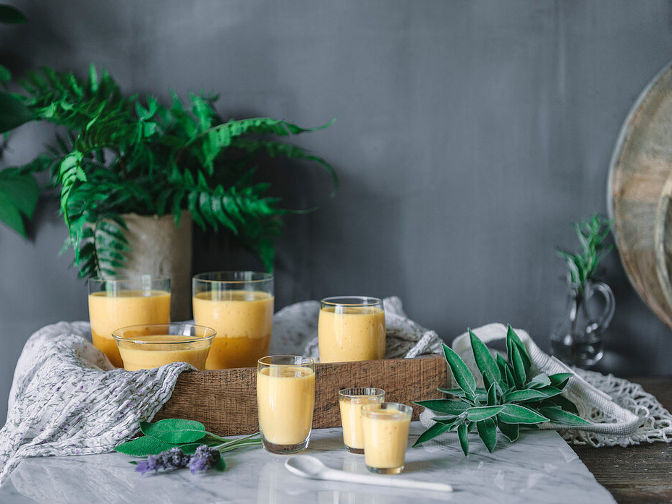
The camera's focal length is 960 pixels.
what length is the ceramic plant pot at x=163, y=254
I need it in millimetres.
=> ~148 millimetres
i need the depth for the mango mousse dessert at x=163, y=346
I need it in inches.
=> ~41.7 inches
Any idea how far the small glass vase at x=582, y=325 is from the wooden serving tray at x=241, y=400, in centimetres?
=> ~56.1 centimetres
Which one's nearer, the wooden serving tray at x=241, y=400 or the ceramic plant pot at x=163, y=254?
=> the wooden serving tray
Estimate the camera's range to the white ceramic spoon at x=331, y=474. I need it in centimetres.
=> ~93.6 centimetres
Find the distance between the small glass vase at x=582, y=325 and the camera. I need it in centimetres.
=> ~134.2 centimetres
